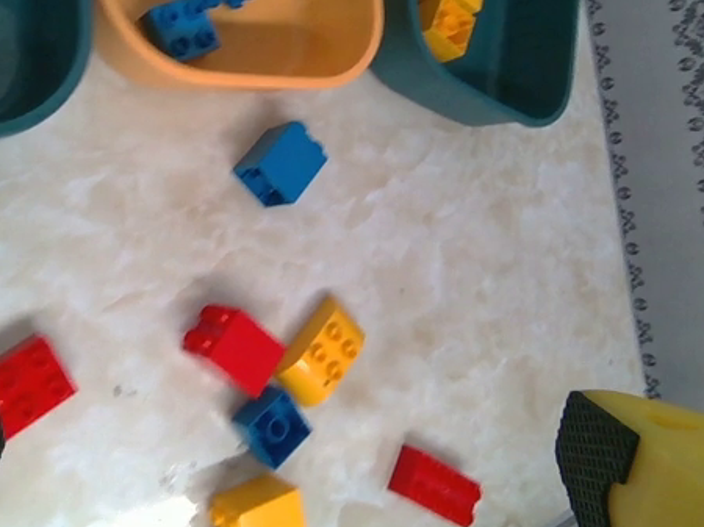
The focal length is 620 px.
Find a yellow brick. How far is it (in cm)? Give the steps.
Location: (324, 351)
Edges: (293, 394), (348, 316)
Apparent span = √((348 − 293)² + (394 − 316)²) = 95 px
Real span ≈ 5.7 cm
Depth = focal length × real span / apparent span = 620 × 5.7 / 95 = 37.2 cm
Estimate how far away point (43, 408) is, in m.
0.278
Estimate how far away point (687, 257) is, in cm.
60.6
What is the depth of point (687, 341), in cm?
61.4
